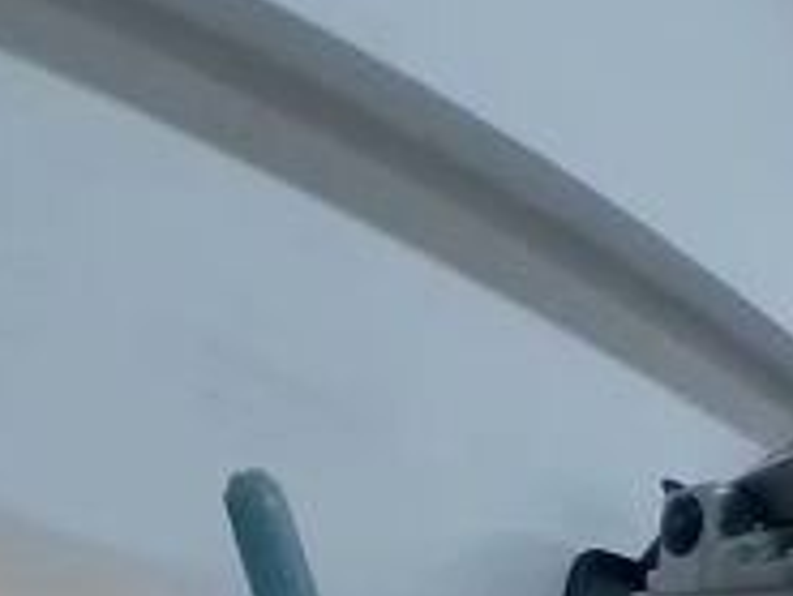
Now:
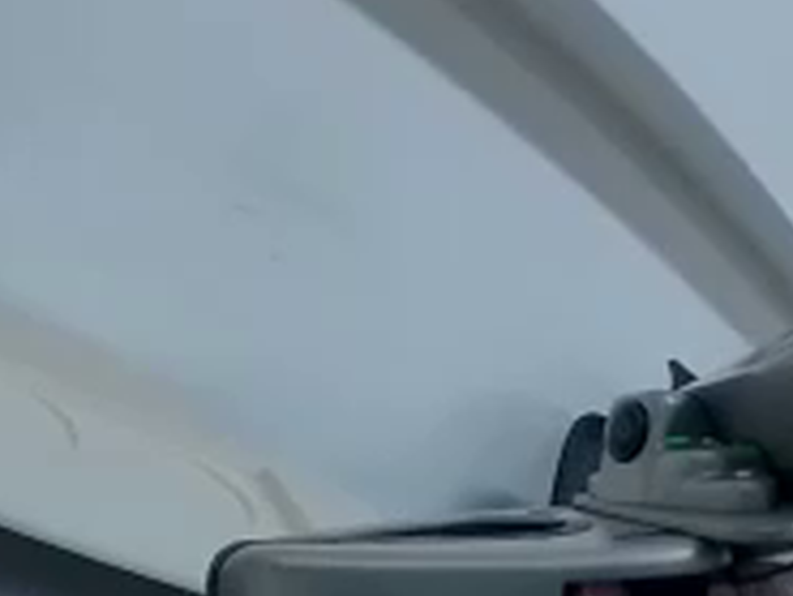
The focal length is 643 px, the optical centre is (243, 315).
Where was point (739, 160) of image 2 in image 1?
[705, 269]
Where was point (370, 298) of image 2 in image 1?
[353, 467]
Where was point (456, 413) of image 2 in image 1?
[459, 569]
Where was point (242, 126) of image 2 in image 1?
[204, 316]
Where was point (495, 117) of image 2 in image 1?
[453, 271]
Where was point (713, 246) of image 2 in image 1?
[699, 354]
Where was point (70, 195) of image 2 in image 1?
[44, 399]
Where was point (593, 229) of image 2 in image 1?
[571, 362]
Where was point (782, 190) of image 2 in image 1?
[755, 288]
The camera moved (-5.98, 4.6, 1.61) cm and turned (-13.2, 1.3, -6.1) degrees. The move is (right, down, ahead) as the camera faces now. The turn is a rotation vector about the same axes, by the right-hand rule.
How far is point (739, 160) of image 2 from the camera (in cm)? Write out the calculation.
Same point in image 1: (705, 269)
Lens distortion: too large to triangulate
Depth ~ 86.3 cm
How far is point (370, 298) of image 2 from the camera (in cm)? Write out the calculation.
Same point in image 1: (353, 467)
Lens distortion: small
With the camera's turn undone = (353, 467) rotated by (13.2, -1.3, 6.1) degrees = (327, 326)
Disparity in x = 327 - 370 = -43 px
Pixels from centre = 327 - 243 = 84 px
Depth = (focal length * move right - pixels from centre * move ahead) / disparity = (643 * (-5.98) - 84 * 1.61) / (-43) = (-3845.14 - 135.24) / (-43) = -3980.38 / (-43) = 92.6 cm
